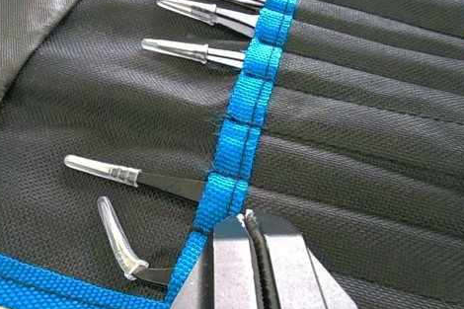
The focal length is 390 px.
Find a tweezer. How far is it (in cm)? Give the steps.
Location: (240, 22)
Edges: (157, 2), (255, 26)
Size in pixels = √((255 - 157)² + (26 - 2)²) = 101 px
Real size ≈ 4.0 cm
Distance = focal length × real size / size in pixels = 390 × 4.0 / 101 = 15.4 cm
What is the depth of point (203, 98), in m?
0.13
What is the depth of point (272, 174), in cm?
11.9
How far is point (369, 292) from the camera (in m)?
0.11
